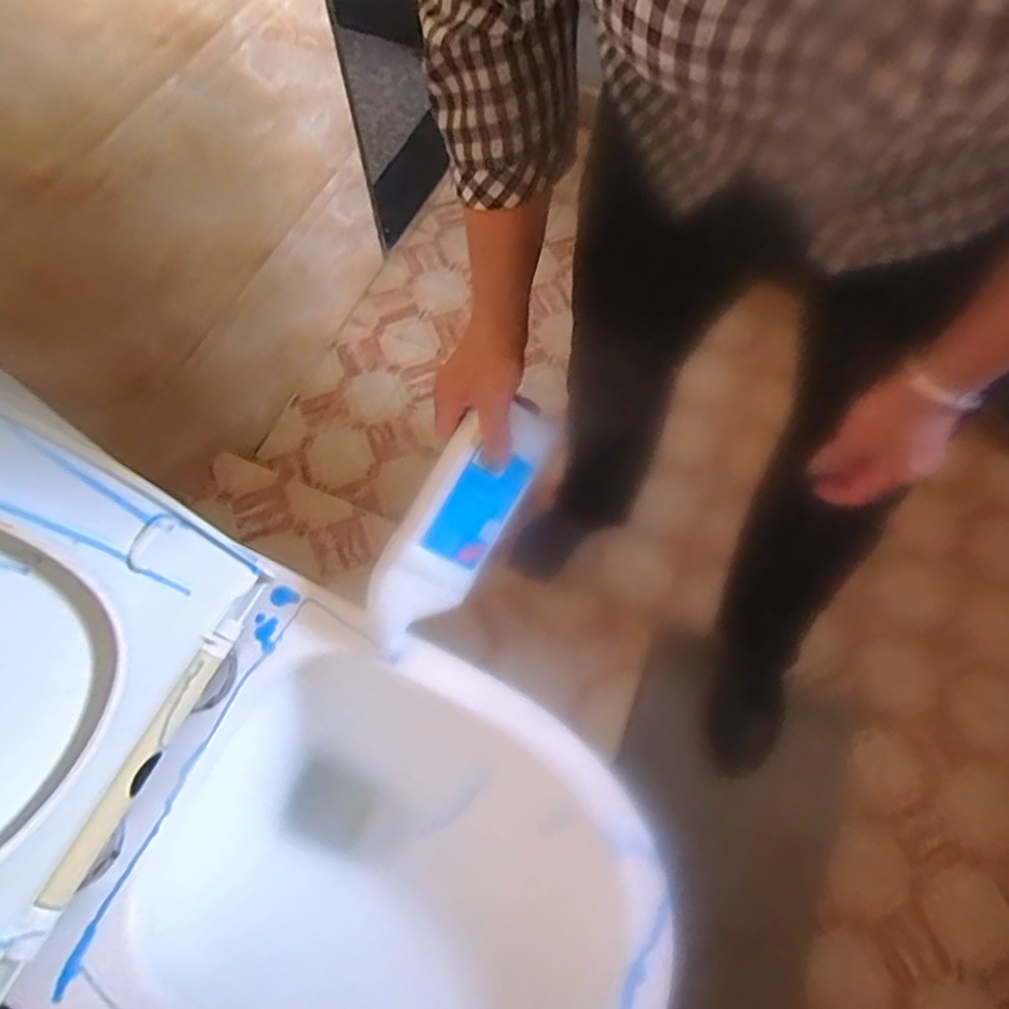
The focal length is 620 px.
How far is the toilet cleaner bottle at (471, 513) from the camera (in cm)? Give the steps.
Edge pixels: (528, 405), (381, 652)
Physical size ≈ 24.8 cm
Size in pixels = sqrt((528 - 381)^2 + (652 - 405)^2) = 287 px
Distance from the camera = focal length * physical size / size in pixels = 620 * 24.8 / 287 = 53.6 cm
